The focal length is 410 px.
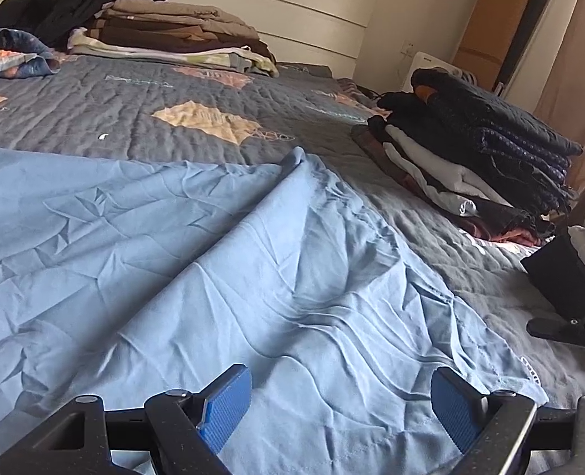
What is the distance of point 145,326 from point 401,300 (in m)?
0.241

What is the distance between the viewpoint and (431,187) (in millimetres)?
668

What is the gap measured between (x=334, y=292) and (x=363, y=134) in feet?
1.980

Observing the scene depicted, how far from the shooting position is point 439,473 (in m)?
0.216

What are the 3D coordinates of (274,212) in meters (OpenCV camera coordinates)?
(-0.019, -0.027, 0.443)

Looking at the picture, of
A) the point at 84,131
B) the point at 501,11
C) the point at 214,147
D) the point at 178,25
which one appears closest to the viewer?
the point at 84,131

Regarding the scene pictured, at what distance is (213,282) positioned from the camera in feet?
0.997

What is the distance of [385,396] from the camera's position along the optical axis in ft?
0.897

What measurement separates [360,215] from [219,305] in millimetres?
281

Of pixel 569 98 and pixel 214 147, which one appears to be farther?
pixel 569 98

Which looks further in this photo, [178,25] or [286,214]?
[178,25]

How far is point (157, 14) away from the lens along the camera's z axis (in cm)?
114.2

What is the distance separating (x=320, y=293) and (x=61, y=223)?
24.8 cm

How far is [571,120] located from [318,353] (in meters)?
1.592

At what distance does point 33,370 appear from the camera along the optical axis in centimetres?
20.6

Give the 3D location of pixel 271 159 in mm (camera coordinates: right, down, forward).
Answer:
(-35, -123, 655)

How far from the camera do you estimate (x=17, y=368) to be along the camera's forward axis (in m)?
0.202

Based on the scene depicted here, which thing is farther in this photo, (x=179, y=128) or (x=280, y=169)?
(x=179, y=128)

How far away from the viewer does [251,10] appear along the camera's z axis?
5.100ft

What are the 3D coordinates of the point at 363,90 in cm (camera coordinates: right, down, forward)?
(31.6, -69.0, 183.9)

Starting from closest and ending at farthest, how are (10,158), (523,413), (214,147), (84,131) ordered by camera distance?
(523,413), (10,158), (84,131), (214,147)

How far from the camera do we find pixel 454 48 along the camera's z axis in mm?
1935

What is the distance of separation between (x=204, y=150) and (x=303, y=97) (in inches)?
27.12
